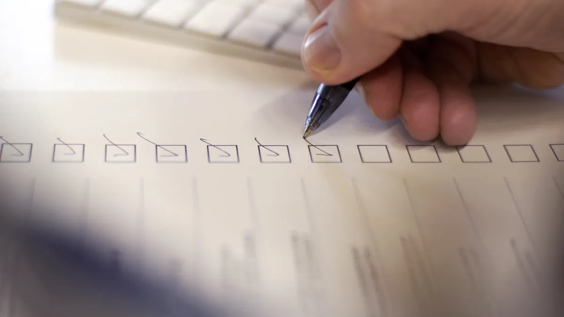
front-most of the pen seen at (326, 104), the spot at (297, 258): spot at (297, 258)
closer one (the keyboard key seen at (254, 33), the spot at (549, 39)): spot at (549, 39)
depth to the spot at (269, 224) (millimeters): 164
distance from camera to the spot at (123, 140) (millimeters): 178
